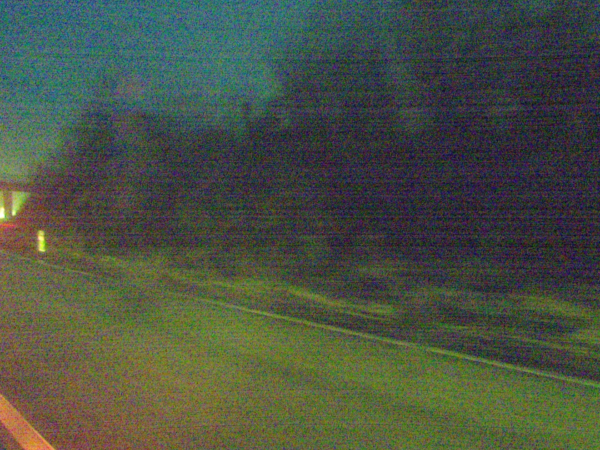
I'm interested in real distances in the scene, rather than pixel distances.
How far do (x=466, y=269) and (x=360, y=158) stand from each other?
483cm

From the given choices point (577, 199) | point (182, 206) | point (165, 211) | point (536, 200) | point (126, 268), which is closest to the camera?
point (577, 199)

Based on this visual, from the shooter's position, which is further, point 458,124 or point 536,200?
point 458,124

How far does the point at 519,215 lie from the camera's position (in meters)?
8.89

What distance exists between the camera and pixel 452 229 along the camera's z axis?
1108 centimetres

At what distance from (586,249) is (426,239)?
353cm

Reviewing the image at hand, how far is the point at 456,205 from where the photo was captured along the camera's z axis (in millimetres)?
10755

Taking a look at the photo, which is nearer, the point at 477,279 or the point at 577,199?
the point at 577,199

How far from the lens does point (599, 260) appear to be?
26.4 feet

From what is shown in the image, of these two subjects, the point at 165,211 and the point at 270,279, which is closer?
the point at 270,279

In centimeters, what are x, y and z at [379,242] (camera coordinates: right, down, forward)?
(216, 47, 1215)

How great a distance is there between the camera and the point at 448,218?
1140 cm

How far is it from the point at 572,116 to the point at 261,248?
995cm

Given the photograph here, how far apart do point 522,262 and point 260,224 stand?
9.93 meters

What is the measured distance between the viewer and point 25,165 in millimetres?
45260

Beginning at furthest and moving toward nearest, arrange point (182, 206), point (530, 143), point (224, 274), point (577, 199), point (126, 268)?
point (182, 206)
point (126, 268)
point (224, 274)
point (530, 143)
point (577, 199)

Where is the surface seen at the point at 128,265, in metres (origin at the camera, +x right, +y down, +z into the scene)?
(-5.97, 1.38, 16.61)

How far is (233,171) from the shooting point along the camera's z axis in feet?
57.2

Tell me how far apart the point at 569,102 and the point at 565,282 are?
4190 millimetres

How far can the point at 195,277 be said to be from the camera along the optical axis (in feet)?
41.7

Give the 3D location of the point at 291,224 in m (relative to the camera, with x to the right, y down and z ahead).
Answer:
(-0.28, -0.03, 15.77)

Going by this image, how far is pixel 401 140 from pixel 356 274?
404cm

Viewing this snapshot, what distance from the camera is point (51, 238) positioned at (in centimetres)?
3241
